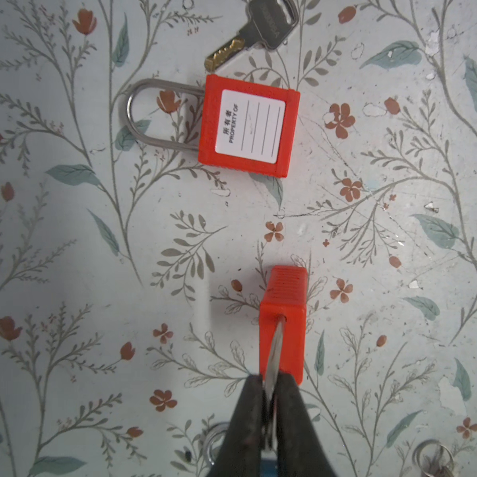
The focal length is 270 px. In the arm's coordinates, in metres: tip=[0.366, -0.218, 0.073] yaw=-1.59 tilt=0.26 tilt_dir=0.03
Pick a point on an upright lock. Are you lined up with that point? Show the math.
Upright lock: at (282, 326)
Going straight down, the gripper lands at: (269, 298)
Error right in the image ≈ 0.006 m
Error up in the image ≈ 0.012 m (measured parallel to the ground, though from here the point appears below the landing spot)
Image right, in the arm's axes = (cos(yaw), sin(yaw)) = (cos(-1.59), sin(-1.59)) = (-0.019, -1.000)
Image up, in the arm's axes = (-sin(yaw), cos(yaw)) = (1.000, -0.019)
Move = error right × image right + error up × image up = 0.006 × (-0.019, -1.000) + 0.012 × (1.000, -0.019) = (0.012, -0.006) m
New position = tip + move = (0.366, -0.218) + (0.012, -0.006) = (0.378, -0.224) m
Distance to move = √(0.012² + (-0.006)²) = 0.013 m
Lined up (within 0.02 m)? 0.013 < 0.02, so yes
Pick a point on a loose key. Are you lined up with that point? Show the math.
Loose key: at (266, 24)
Going straight down, the gripper lands at: (269, 298)
Error right in the image ≈ -0.001 m
Error up in the image ≈ 0.141 m
Image right, in the arm's axes = (cos(yaw), sin(yaw)) = (cos(-1.59), sin(-1.59)) = (-0.019, -1.000)
Image up, in the arm's axes = (-sin(yaw), cos(yaw)) = (1.000, -0.019)
Move = error right × image right + error up × image up = -0.001 × (-0.019, -1.000) + 0.141 × (1.000, -0.019) = (0.141, -0.002) m
New position = tip + move = (0.366, -0.218) + (0.141, -0.002) = (0.507, -0.220) m
Distance to move = √(0.141² + (-0.002)²) = 0.141 m
Lined up (within 0.02 m)? 0.141 ≥ 0.02, so no
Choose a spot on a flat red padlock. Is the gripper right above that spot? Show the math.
Flat red padlock: at (251, 128)
Going straight down, the gripper lands at: (269, 298)
Error right in the image ≈ -0.009 m
Error up in the image ≈ 0.091 m
Image right, in the arm's axes = (cos(yaw), sin(yaw)) = (cos(-1.59), sin(-1.59)) = (-0.019, -1.000)
Image up, in the arm's axes = (-sin(yaw), cos(yaw)) = (1.000, -0.019)
Move = error right × image right + error up × image up = -0.009 × (-0.019, -1.000) + 0.091 × (1.000, -0.019) = (0.091, 0.007) m
New position = tip + move = (0.366, -0.218) + (0.091, 0.007) = (0.457, -0.211) m
Distance to move = √(0.091² + 0.007²) = 0.091 m
Lined up (within 0.02 m)? 0.091 ≥ 0.02, so no
